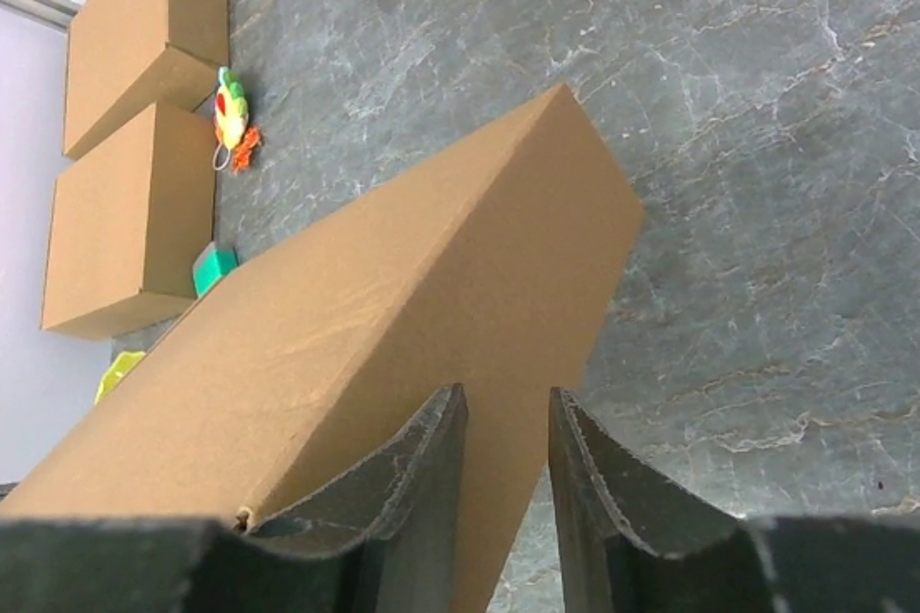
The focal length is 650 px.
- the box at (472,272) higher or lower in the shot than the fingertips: higher
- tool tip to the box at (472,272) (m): 0.038
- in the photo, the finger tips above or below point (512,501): above
